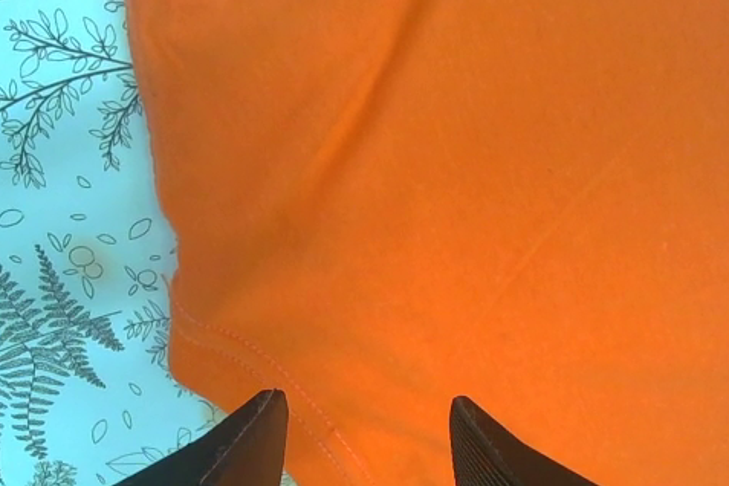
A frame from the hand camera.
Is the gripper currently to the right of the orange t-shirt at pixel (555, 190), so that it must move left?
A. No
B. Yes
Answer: A
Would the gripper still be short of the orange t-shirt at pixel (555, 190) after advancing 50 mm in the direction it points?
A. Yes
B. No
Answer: A
